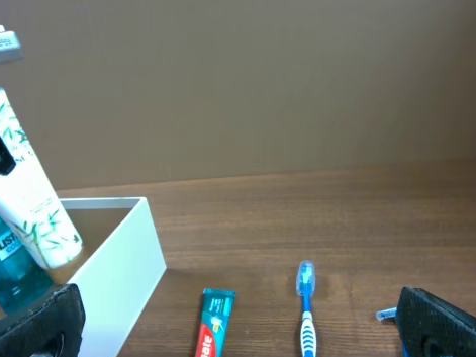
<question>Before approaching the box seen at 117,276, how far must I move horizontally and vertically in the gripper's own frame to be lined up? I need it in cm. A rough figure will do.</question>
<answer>Left by 12 cm, down by 14 cm.</answer>
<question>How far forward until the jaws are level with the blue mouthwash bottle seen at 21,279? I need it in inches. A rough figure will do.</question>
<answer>8 in.</answer>
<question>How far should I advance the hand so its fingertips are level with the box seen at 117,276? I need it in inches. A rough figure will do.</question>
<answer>7 in.</answer>
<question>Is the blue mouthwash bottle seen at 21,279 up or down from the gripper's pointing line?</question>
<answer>Down.</answer>
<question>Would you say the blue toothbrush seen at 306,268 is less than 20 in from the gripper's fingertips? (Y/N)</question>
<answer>Y.</answer>
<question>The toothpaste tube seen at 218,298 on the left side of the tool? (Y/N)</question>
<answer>Y.</answer>
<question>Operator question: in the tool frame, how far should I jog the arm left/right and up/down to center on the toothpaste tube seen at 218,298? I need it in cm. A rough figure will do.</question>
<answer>Left by 3 cm, down by 18 cm.</answer>
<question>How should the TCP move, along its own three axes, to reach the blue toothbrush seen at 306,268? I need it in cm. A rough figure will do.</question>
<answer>Right by 6 cm, down by 16 cm, forward by 20 cm.</answer>
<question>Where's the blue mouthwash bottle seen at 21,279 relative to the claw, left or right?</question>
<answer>Left.</answer>
